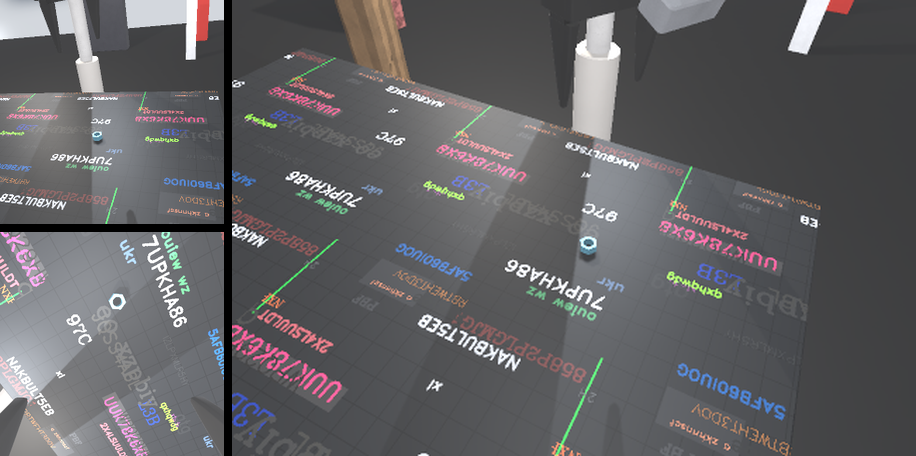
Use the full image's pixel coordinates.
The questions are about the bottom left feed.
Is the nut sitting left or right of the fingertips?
right

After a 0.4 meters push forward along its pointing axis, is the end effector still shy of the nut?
no

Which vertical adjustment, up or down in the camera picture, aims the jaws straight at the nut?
up

